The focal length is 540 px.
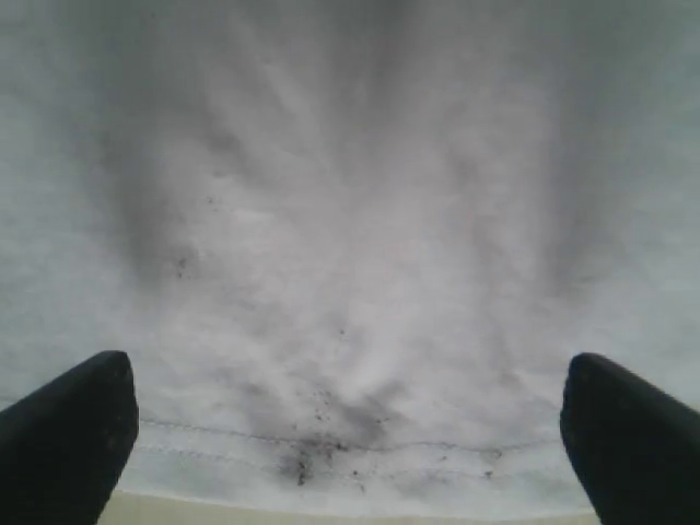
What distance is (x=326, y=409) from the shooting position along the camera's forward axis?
14.5 centimetres

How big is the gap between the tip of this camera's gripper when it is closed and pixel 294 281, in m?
0.034

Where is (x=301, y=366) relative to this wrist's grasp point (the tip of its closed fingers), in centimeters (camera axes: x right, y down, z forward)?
(-1.2, 0.2, 2.4)

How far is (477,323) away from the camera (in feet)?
0.468

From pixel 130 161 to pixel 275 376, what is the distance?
0.223 ft

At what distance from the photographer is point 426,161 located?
139mm

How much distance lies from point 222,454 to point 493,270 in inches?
3.46

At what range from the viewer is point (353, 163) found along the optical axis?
139mm

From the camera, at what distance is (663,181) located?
139 millimetres

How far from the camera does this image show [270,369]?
144mm

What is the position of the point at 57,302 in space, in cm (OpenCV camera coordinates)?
(-7.7, 1.6, 14.4)

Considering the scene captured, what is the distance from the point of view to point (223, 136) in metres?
0.139

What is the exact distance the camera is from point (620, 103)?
137 millimetres

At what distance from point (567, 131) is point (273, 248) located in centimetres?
8.1

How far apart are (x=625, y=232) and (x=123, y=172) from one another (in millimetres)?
131

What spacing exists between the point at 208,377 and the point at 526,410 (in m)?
0.085

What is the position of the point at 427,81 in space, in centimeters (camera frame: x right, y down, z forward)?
(2.0, -4.1, 13.7)

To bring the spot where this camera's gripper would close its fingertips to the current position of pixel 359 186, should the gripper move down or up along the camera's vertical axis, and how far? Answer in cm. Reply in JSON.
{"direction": "up", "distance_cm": 4.6}

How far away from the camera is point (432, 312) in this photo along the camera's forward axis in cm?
14.2

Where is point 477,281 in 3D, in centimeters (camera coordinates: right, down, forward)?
(3.4, 1.1, 14.2)

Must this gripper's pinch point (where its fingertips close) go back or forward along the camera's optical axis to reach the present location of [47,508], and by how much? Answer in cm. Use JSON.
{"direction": "back", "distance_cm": 3.2}

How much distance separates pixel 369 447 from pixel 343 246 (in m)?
0.055
